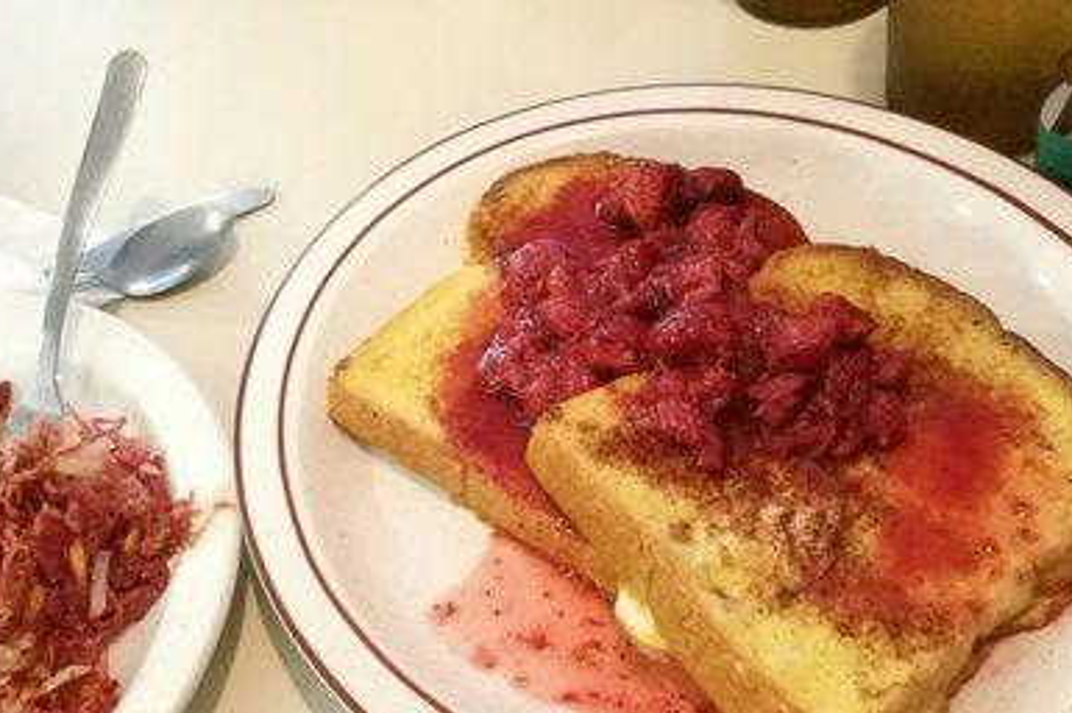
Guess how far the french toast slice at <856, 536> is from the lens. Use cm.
~42.1 cm
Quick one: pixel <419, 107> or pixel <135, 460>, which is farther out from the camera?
pixel <419, 107>
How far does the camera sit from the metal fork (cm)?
~52.7 cm
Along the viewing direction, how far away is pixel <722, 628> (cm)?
~41.4 cm
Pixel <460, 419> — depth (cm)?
~46.6 cm
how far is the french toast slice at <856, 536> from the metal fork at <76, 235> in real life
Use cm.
~24.7 cm
